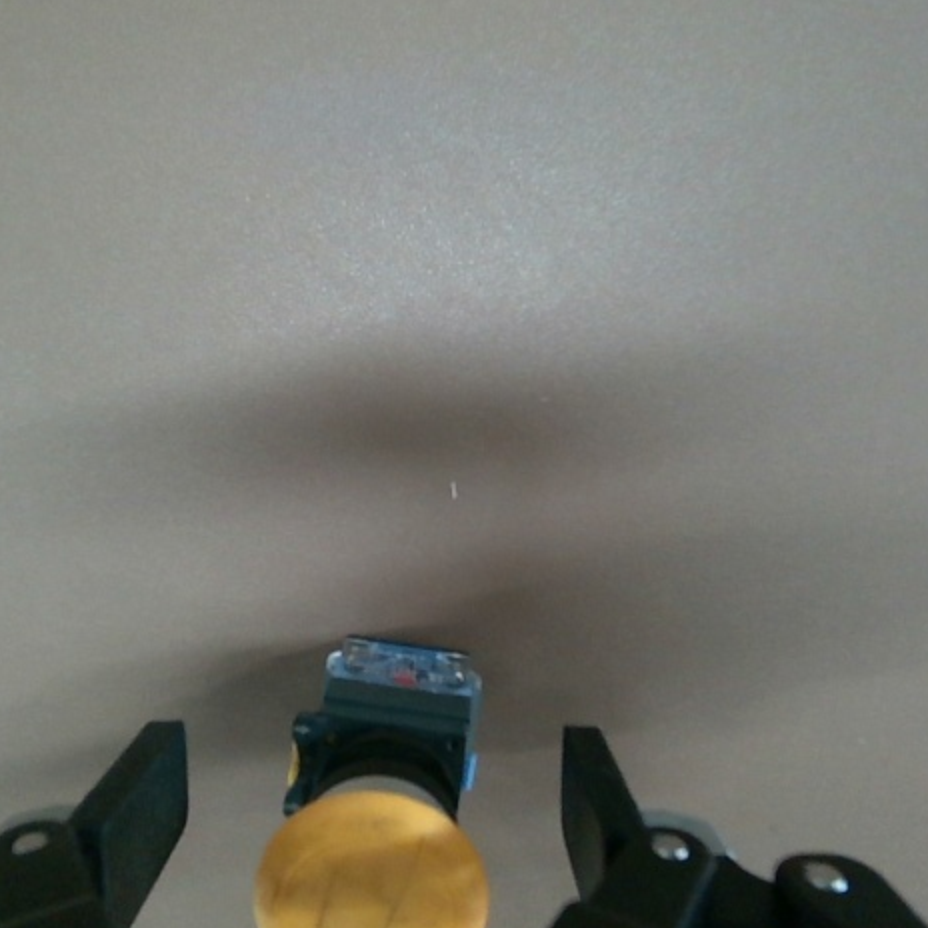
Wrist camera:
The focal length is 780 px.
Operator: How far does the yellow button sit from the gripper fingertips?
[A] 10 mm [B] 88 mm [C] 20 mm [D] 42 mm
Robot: D
